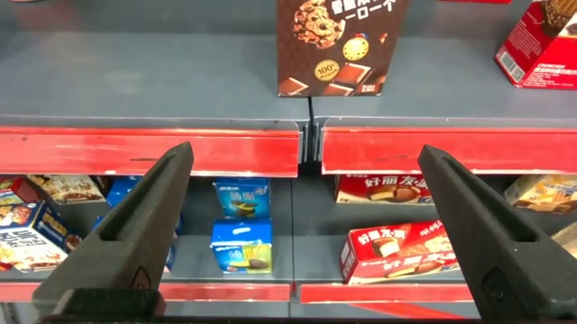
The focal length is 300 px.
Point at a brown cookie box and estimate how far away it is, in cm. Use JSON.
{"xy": [338, 45], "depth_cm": 21.7}
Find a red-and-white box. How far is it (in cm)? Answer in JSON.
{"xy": [545, 40], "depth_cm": 23.6}
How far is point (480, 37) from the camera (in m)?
0.319
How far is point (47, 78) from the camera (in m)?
0.272
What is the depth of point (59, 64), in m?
0.288
